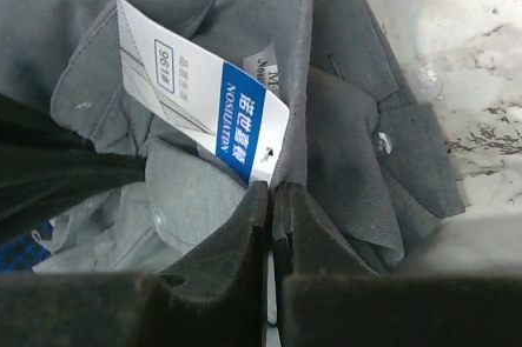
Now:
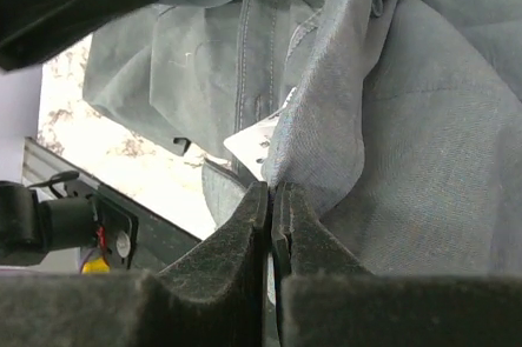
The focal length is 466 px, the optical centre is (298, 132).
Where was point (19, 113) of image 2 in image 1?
out of view
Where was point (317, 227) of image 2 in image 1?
on the gripper
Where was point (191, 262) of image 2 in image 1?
on the gripper
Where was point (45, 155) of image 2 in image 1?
out of view
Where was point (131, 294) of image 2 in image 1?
on the gripper
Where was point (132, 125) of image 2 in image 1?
out of view
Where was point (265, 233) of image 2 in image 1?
on the gripper
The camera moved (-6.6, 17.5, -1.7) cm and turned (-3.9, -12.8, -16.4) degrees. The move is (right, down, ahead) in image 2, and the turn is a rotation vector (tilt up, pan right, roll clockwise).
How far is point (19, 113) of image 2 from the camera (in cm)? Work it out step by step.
In image 1: out of view, so can't triangulate
Estimated depth ≈ 76.4 cm
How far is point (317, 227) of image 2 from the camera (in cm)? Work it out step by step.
In image 1: it moves with the camera, so can't triangulate
Estimated depth ≈ 10.2 cm
